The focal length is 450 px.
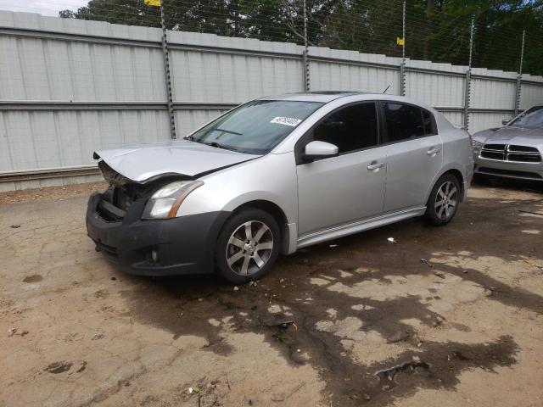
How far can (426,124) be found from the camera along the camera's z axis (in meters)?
5.18

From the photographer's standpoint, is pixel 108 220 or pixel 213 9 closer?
pixel 108 220

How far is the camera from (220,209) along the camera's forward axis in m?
3.37

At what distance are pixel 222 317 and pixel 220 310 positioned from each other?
11cm

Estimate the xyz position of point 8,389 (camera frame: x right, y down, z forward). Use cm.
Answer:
(-143, 101, 245)

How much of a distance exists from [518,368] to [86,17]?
846 cm

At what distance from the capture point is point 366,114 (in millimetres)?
4559

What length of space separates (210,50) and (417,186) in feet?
17.2

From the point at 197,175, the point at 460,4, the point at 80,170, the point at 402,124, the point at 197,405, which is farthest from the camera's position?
the point at 460,4

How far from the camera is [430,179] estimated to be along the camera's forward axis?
509cm

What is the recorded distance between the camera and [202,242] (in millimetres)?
3338

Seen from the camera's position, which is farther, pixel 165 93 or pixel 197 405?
pixel 165 93

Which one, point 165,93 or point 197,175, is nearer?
point 197,175

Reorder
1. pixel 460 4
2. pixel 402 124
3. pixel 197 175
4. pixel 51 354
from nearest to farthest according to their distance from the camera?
pixel 51 354, pixel 197 175, pixel 402 124, pixel 460 4

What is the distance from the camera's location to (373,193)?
4.47 m

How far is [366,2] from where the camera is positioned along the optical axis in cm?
1476

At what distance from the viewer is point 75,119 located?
7.39 metres

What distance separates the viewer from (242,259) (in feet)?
12.1

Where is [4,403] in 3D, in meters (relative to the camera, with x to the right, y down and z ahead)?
(-1.39, 1.04, 2.34)

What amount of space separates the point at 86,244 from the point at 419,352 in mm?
3511

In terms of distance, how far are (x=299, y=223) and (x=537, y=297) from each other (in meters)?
2.00

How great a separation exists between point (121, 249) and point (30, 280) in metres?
1.14

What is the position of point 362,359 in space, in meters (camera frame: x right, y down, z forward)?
(0.54, 0.93, 2.70)
